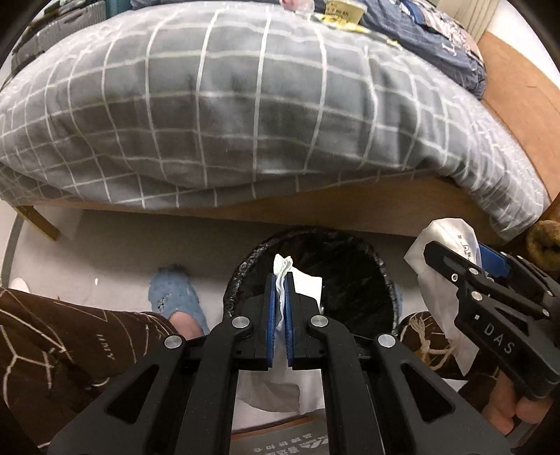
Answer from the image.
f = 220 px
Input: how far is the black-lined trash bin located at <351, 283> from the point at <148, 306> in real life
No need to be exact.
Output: 48 cm
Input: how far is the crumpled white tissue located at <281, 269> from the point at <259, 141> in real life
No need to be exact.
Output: 11 cm
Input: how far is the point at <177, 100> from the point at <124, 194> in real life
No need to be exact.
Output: 16 cm
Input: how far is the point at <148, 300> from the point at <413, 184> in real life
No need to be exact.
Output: 61 cm
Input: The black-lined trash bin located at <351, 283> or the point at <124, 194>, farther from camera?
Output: the black-lined trash bin located at <351, 283>
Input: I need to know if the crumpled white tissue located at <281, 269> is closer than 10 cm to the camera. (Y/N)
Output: N
